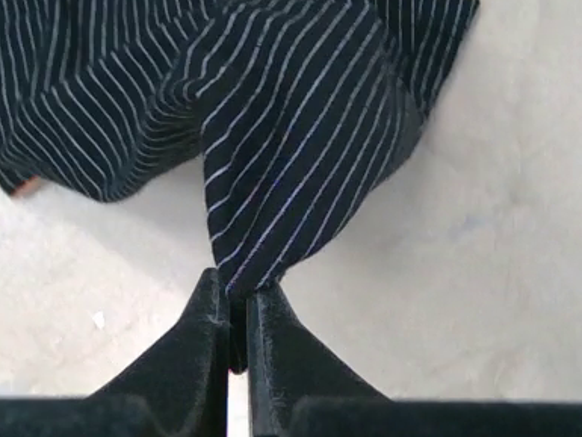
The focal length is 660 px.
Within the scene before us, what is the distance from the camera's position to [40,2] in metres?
0.26

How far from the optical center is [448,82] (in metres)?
0.27

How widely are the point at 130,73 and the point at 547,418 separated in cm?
24.0

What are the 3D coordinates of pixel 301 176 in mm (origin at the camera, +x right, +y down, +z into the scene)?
(2, -11, 164)

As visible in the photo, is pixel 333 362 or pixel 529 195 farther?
pixel 529 195

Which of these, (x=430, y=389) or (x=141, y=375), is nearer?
(x=141, y=375)

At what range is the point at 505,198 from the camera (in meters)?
0.28

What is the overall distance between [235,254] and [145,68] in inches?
5.02

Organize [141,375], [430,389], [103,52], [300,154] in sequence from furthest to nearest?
[430,389] → [103,52] → [300,154] → [141,375]

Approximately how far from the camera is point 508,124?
27.2cm

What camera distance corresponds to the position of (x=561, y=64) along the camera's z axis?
26.9 centimetres

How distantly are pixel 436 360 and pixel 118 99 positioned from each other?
0.557 feet

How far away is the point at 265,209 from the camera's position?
0.16 m

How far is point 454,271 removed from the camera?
0.913ft

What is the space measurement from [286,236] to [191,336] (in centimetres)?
6.1

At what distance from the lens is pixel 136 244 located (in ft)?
0.93

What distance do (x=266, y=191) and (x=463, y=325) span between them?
15.3cm

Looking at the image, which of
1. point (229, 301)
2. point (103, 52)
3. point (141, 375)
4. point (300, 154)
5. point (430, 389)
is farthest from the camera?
point (430, 389)

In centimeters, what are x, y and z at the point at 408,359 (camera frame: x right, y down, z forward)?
(4.9, 6.0, 28.3)

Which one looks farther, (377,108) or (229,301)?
(377,108)

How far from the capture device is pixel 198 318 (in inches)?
4.28

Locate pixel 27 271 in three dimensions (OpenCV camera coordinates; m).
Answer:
(-0.118, 0.024, 0.285)

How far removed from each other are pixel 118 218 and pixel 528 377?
18.6 centimetres
